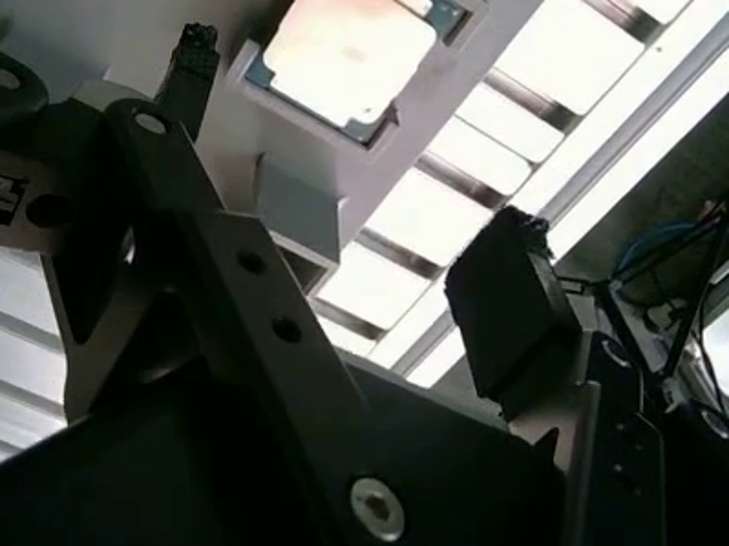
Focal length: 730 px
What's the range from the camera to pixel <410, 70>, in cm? Roughly 22.4 centimetres from the viewpoint.
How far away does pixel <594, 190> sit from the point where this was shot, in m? It's about 0.282 metres away.
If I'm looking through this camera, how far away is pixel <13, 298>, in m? 0.297 metres, roughly.
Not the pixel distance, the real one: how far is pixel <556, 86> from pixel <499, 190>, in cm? The distance is about 4.5 centimetres.
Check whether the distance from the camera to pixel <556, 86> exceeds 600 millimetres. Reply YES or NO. NO
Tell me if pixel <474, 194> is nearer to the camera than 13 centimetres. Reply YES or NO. NO
